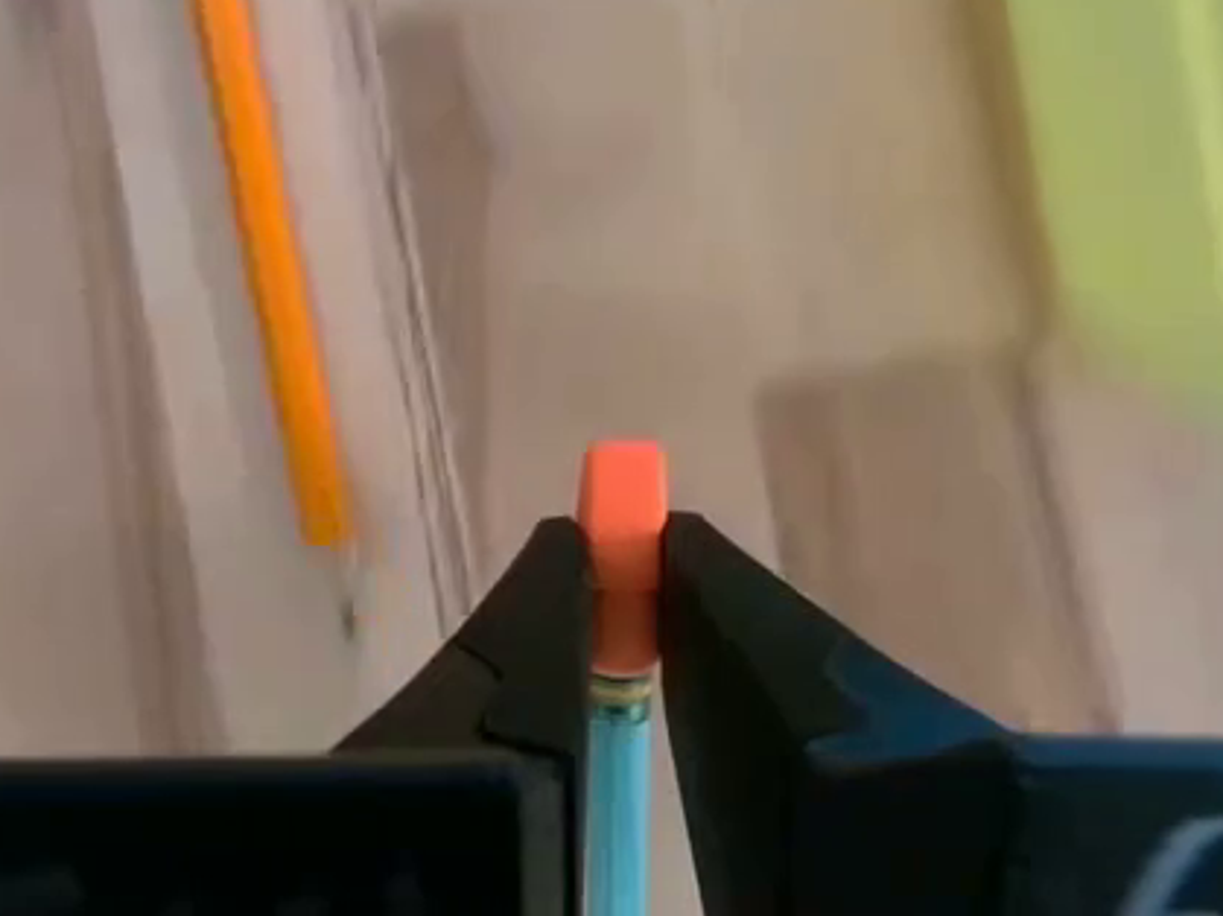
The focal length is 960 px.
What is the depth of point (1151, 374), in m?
0.133
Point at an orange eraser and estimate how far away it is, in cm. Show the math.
Pixel: (623, 465)
Opposite edges: (623, 441), (623, 675)
Apparent size = 675 - 441 = 234 px
True size ≈ 2.4 cm
Depth = focal length * true size / apparent size = 960 * 2.4 / 234 = 9.8 cm
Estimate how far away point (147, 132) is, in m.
0.150
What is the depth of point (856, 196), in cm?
13.7
